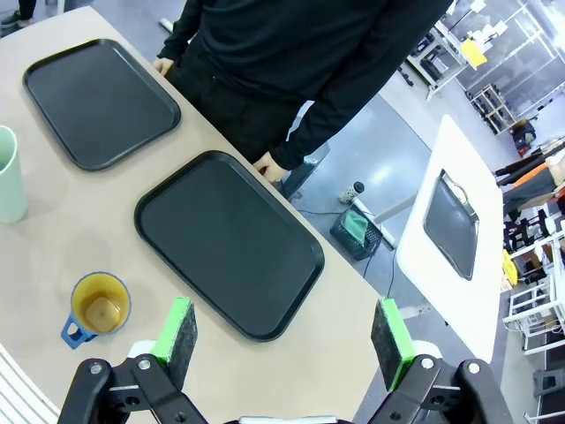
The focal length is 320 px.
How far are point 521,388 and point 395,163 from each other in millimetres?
2931

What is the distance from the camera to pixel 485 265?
3.622 ft

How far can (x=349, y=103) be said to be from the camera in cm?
62.0

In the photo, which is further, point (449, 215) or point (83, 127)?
point (449, 215)

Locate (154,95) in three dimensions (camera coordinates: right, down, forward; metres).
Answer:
(-0.287, -0.272, 0.633)

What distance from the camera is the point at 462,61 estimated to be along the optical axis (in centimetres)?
357.3

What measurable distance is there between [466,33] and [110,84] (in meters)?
5.673

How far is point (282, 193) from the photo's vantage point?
1.636 meters

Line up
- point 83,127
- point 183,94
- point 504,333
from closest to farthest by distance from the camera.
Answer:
point 83,127 < point 183,94 < point 504,333

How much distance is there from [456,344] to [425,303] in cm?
156.0

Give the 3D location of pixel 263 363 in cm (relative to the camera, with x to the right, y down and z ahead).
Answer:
(-3.5, 25.4, 52.1)

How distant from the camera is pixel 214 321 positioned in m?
0.511

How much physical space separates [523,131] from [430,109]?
2985mm

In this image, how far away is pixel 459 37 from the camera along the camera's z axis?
4.175 metres

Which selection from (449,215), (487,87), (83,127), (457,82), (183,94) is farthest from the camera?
(457,82)

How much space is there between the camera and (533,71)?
3979 millimetres

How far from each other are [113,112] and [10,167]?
314mm

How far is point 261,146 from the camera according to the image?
0.759 meters

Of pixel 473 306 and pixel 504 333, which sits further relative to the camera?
pixel 504 333

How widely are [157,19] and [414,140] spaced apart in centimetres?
266.4

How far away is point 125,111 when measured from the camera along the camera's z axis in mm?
579

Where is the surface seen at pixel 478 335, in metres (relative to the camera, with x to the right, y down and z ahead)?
(0.665, 0.398, 0.900)

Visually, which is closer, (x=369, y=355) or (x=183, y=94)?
(x=369, y=355)
